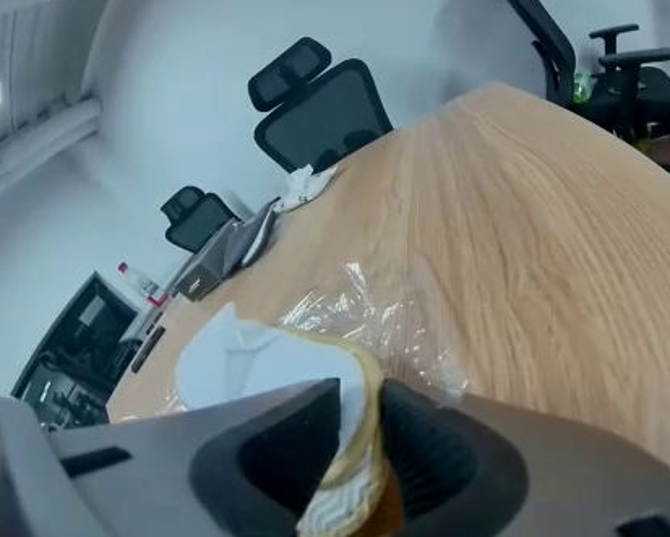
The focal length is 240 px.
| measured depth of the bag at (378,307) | 18.0 cm. |
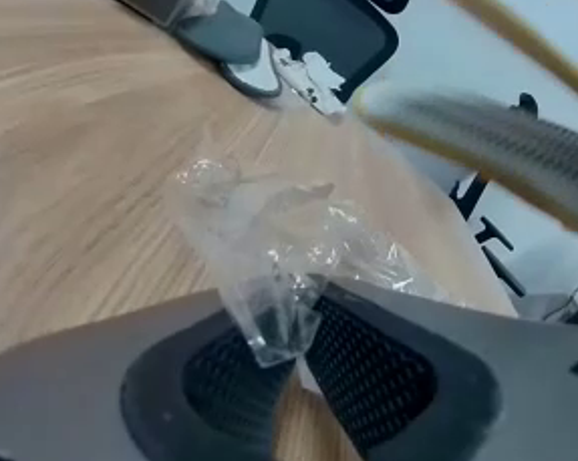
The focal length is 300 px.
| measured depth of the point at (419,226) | 42.5 cm. |
